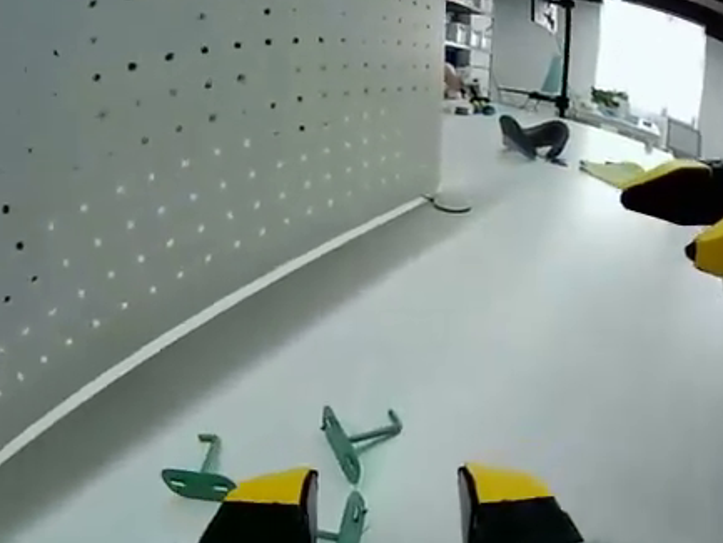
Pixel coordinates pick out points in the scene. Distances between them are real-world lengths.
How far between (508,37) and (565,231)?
5.047 metres

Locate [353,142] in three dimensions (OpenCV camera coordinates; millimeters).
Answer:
(-9, -124, 326)

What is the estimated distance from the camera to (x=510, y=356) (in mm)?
224

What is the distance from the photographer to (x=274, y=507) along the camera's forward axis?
7.6 centimetres

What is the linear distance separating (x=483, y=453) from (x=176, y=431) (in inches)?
7.27

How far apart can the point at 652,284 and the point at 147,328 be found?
0.480 metres

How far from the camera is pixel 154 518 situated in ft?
0.433

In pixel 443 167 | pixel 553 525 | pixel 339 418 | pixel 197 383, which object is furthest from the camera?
pixel 443 167

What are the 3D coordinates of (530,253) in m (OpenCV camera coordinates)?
(0.175, -0.022, 0.340)

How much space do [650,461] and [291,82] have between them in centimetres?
36.9

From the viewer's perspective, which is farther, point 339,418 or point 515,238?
point 515,238

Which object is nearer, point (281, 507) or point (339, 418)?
point (281, 507)

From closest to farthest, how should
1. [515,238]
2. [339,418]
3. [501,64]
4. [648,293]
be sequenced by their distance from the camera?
[339,418], [648,293], [515,238], [501,64]

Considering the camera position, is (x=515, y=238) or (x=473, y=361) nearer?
(x=473, y=361)

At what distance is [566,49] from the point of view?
1.437 m

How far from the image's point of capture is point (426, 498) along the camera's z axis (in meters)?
0.147

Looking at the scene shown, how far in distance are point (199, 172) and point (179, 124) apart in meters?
0.040

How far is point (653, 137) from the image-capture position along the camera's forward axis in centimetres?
221.1

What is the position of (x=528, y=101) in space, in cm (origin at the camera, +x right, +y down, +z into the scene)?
(96.7, -103.9, 176.1)

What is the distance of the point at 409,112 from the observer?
0.367 metres

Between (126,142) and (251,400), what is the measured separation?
0.184 metres

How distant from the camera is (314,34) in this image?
24.3 centimetres

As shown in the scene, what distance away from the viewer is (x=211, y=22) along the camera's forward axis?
0.593 feet
